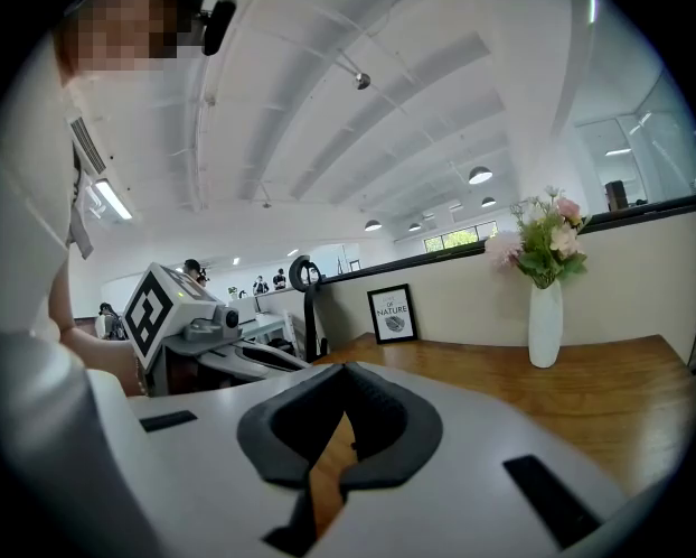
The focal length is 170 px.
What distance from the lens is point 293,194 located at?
4.21 m

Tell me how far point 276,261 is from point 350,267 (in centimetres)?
217.8

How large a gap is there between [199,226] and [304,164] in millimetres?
2855

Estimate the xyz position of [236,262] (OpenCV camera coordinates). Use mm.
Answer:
(-2853, -415, 3860)

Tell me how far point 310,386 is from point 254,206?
481.3cm

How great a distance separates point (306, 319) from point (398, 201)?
5.65 metres

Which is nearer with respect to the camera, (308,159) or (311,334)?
(311,334)

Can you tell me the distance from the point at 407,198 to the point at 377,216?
118.9 centimetres

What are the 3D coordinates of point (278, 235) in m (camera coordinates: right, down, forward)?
(-1.798, -1.109, 4.085)

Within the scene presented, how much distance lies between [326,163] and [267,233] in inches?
87.38

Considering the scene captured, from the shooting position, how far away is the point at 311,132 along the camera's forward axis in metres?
2.49

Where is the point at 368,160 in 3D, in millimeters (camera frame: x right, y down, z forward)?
(502, -2843, 3564)

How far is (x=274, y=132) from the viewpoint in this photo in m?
2.25

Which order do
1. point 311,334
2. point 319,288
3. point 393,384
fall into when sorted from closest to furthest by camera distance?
point 393,384 → point 311,334 → point 319,288

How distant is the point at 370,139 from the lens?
2.91 m

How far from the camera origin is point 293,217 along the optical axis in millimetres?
4316

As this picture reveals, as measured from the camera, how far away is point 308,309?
2.087 feet

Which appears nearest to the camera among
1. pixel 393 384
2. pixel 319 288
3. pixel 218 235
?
pixel 393 384

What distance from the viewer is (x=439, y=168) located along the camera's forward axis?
12.578 feet

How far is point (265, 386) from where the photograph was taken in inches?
2.62

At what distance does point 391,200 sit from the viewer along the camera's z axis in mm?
5132

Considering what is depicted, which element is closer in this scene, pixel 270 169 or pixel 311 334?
pixel 311 334
